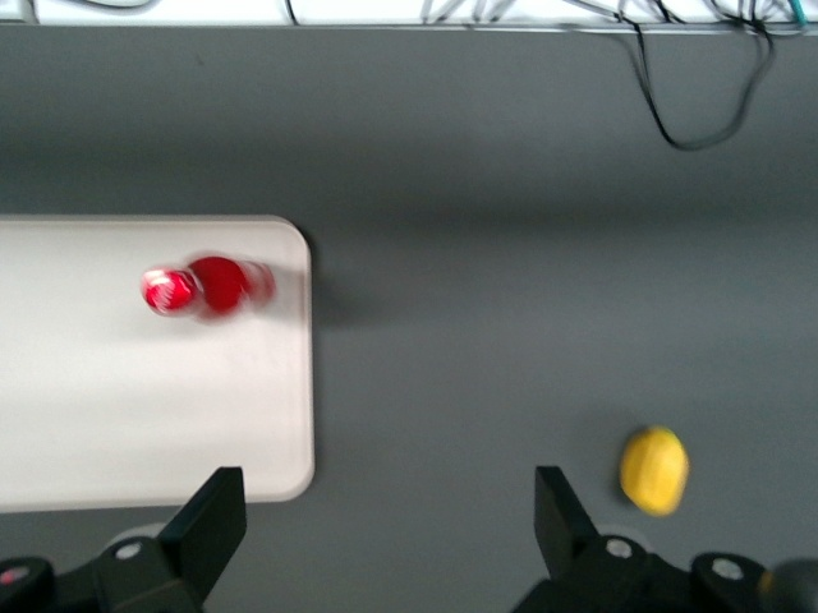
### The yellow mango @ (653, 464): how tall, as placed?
5.0 cm.

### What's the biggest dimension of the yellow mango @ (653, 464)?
8.4 cm.

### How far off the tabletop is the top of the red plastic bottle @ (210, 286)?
17.3 cm.

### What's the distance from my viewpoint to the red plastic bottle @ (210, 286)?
32.1 cm.

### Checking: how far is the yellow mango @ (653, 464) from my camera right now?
46.2 cm.

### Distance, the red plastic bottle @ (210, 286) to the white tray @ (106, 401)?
22.9 cm.

